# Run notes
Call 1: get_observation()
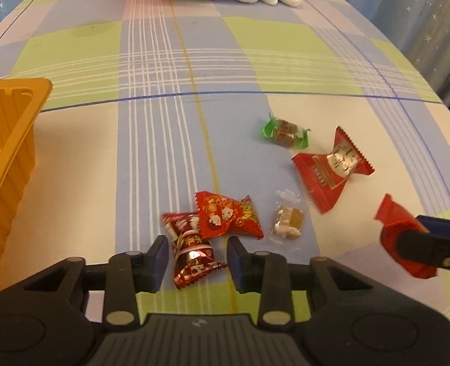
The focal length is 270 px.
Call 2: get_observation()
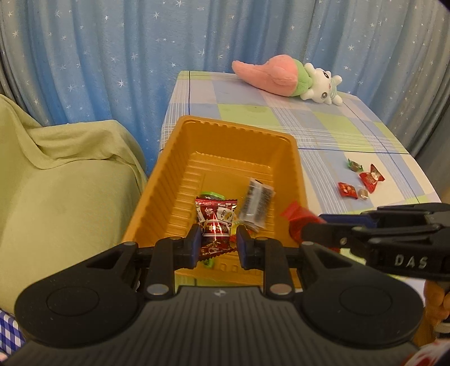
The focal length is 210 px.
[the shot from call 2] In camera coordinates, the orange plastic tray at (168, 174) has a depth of 297 millimetres.
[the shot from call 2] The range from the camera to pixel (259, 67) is 576 millimetres.
